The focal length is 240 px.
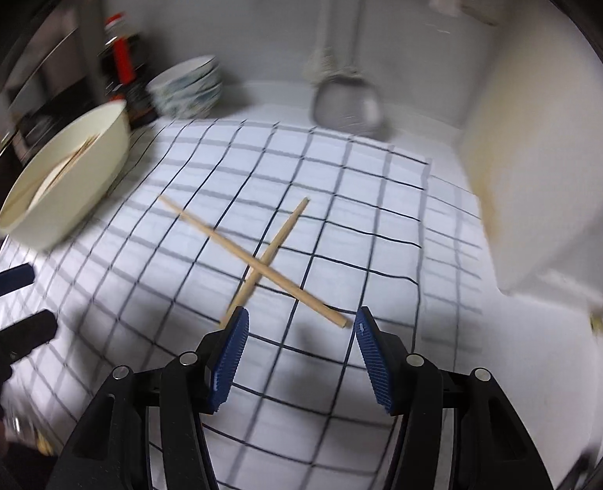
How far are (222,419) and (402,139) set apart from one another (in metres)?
0.404

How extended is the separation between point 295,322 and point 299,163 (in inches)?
6.80

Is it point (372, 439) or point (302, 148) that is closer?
point (372, 439)

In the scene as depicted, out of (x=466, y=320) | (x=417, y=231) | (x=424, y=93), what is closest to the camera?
(x=466, y=320)

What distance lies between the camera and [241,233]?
0.689 ft

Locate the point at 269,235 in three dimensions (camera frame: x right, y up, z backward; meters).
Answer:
(-0.028, 0.008, -0.209)

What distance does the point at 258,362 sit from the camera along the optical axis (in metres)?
0.150

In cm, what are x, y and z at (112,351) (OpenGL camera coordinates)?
(-16.0, -8.7, -14.0)

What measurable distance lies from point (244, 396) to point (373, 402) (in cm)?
8.8

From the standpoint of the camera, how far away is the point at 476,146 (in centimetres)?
25.5

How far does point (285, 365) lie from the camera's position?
5.89 inches

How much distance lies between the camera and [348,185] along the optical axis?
246 mm

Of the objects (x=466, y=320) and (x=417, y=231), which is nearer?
(x=466, y=320)

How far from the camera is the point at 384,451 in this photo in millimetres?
111

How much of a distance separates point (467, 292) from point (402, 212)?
10.4 centimetres

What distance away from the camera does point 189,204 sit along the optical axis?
0.750ft

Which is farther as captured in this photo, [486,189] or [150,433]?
[486,189]

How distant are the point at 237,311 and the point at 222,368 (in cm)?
3.8

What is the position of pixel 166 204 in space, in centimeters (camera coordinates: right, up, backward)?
(-14.6, 4.6, -22.9)

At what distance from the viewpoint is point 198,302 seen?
6.78 inches

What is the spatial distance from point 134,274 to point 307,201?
18.0 cm

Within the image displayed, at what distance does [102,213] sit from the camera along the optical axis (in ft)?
0.728

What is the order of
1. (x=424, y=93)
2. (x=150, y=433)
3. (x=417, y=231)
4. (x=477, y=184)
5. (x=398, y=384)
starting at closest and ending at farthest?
1. (x=398, y=384)
2. (x=150, y=433)
3. (x=417, y=231)
4. (x=477, y=184)
5. (x=424, y=93)
